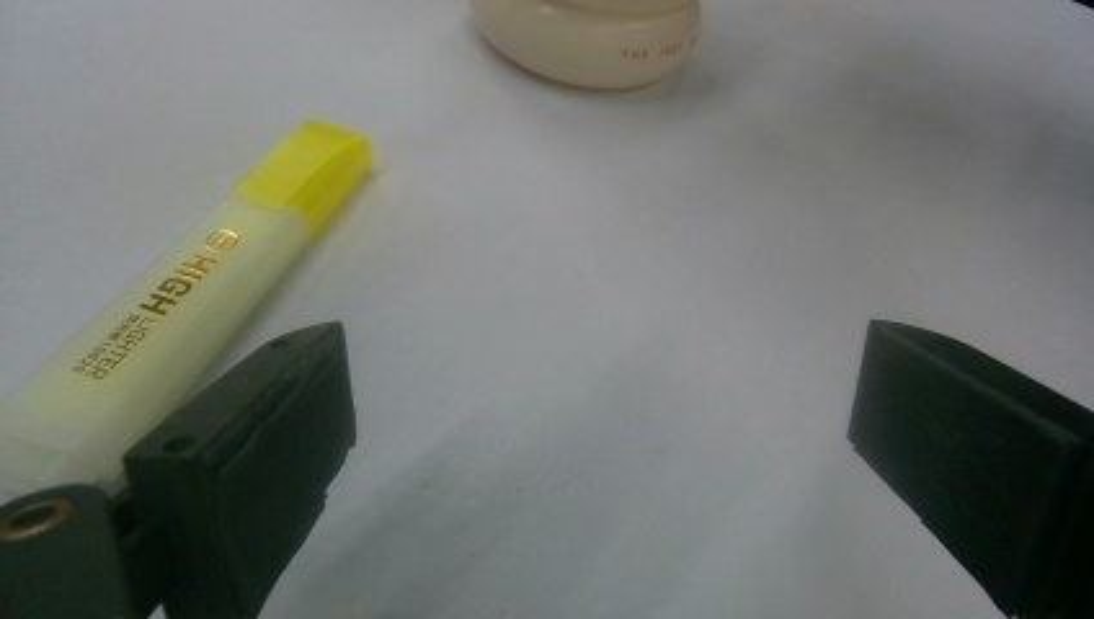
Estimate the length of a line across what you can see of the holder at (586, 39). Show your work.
True size ≈ 8.5 cm
Opposite edges: (488, 45), (692, 45)
Size in the image = 692 - 488 = 204 px
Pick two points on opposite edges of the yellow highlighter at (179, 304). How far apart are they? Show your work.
True size ≈ 2.5 cm
Opposite edges: (146, 270), (220, 348)
Size in the image = sqrt((220 - 146)^2 + (348 - 270)^2) = 108 px
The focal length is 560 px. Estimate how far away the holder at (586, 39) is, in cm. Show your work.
Distance from the camera = focal length * true size / size in the image = 560 * 8.5 / 204 = 23.3 cm
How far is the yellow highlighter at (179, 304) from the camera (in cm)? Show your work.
Distance from the camera = focal length * true size / size in the image = 560 * 2.5 / 108 = 13.0 cm
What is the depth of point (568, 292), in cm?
16.7
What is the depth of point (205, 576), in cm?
5.9
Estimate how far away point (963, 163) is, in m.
0.253
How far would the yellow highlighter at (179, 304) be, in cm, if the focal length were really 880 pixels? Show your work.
Distance from the camera = focal length * true size / size in the image = 880 * 2.5 / 108 = 20.4 cm
